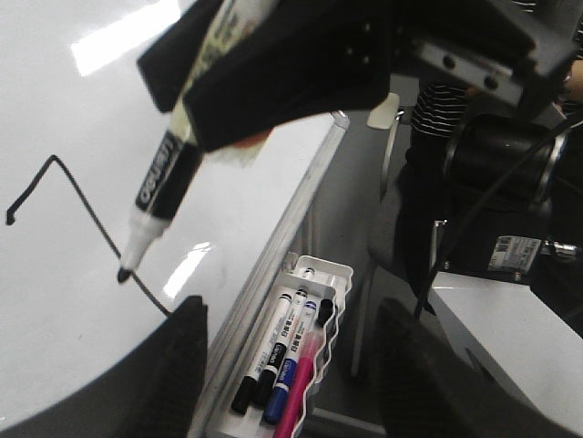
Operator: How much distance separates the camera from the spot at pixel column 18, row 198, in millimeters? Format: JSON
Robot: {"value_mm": 254}
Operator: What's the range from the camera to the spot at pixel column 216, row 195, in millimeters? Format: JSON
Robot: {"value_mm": 358}
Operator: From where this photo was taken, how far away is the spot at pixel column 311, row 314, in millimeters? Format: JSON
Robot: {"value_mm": 517}
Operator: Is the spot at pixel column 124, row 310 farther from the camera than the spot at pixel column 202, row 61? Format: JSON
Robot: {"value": true}
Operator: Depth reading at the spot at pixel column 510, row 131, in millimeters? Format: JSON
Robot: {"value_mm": 413}
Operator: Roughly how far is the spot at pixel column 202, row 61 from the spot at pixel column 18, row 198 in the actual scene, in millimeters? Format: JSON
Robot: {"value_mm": 173}
